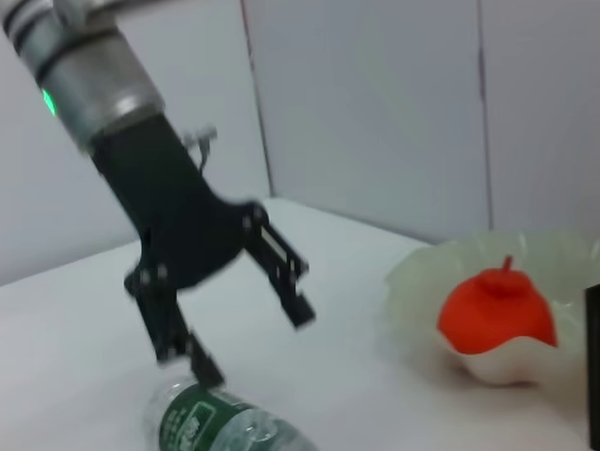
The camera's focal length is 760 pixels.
Question: Out of the surface at (315,204) and the surface at (138,95), which one is the farther away?
Answer: the surface at (315,204)

Question: Out of the surface at (113,38) and the surface at (389,382), which one is the farther away?
Answer: the surface at (389,382)

Question: Out of the surface at (196,53) and the surface at (193,449), which one is the farther away?
Answer: the surface at (196,53)

